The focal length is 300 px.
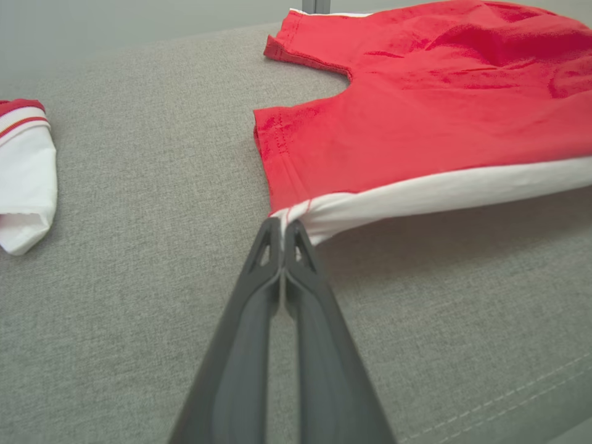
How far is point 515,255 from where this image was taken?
178 millimetres

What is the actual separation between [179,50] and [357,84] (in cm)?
21.8

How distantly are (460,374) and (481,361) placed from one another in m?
0.013

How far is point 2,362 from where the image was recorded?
0.430ft

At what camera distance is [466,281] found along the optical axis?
6.67 inches

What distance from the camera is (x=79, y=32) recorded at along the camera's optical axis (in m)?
0.595

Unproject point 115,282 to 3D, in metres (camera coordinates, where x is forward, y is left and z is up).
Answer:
(0.155, 0.097, -0.033)

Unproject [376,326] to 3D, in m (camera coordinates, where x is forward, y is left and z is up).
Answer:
(0.155, -0.040, -0.052)

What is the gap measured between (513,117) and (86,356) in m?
0.307

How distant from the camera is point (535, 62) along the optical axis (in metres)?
0.270

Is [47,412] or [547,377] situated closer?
[47,412]

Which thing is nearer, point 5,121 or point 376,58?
point 5,121

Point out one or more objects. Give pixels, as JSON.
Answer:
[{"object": "leg hem", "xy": [288, 213]}]

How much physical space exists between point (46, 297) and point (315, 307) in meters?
0.157

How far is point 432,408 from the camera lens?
0.143 metres

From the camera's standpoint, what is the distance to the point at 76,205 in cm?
18.2

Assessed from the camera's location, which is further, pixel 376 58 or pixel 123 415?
pixel 376 58

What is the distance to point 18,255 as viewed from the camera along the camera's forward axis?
6.09 inches
